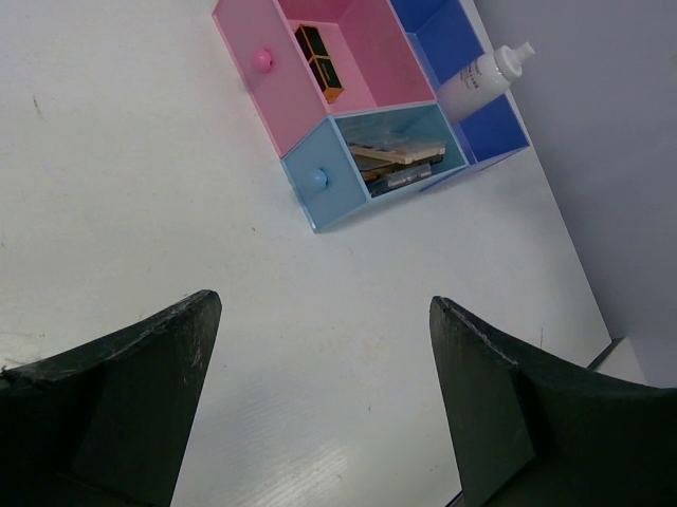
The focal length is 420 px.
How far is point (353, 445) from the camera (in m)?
0.332
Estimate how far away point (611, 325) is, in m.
0.737
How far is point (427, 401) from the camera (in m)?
0.396
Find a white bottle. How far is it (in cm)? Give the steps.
Pixel: (488, 78)
Opposite edges: (475, 61), (498, 96)
Apparent size = √((498 − 475)² + (96 − 61)²) = 42 px
Real size ≈ 4.3 cm
Distance from the camera = focal length × real size ÷ apparent size = 420 × 4.3 ÷ 42 = 43.0 cm
